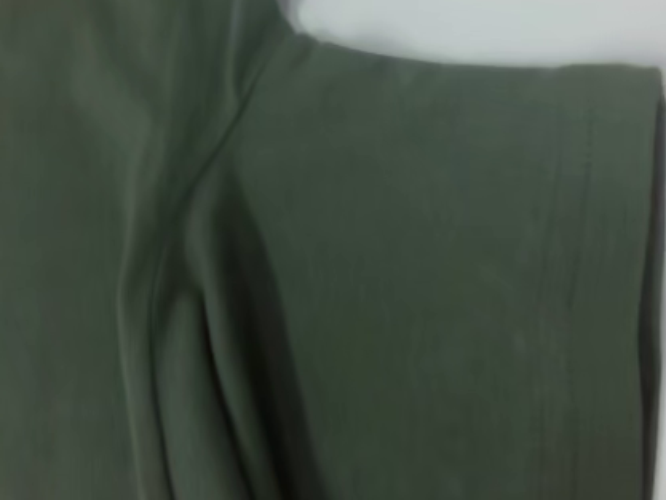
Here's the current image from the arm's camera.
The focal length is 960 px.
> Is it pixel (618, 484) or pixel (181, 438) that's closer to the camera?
pixel (618, 484)
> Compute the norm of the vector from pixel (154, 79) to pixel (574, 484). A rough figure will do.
149 mm
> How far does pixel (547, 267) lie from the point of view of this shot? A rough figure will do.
209 mm
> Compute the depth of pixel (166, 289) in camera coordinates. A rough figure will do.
240 mm
